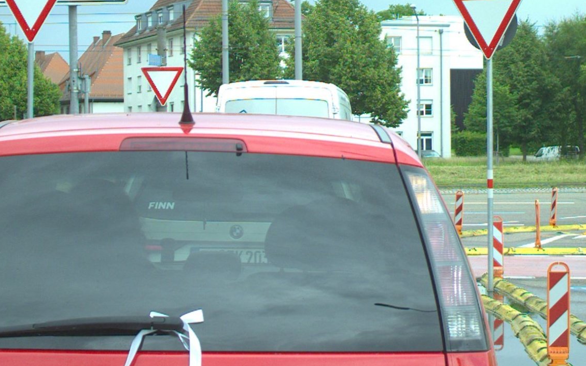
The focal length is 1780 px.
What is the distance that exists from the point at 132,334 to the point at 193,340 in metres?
0.17

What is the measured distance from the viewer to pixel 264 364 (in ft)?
13.0

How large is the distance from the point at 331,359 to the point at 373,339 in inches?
4.1

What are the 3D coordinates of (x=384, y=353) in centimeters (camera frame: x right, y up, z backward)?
(21, -38, -402)

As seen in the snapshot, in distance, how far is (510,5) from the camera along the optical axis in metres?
19.1

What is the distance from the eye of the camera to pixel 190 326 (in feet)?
13.4

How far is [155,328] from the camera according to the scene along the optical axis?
156 inches

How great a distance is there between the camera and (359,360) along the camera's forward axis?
4.13 meters

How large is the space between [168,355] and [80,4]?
19548 mm

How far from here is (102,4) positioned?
23.2 metres

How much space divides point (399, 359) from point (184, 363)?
49 centimetres

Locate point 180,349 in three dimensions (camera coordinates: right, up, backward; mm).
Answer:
(-249, -364, -3920)

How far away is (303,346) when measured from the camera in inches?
158

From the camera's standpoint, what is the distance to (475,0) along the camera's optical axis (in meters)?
19.2

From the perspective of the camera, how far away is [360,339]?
12.9ft

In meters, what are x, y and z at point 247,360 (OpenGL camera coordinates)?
(-0.10, -0.40, -4.02)
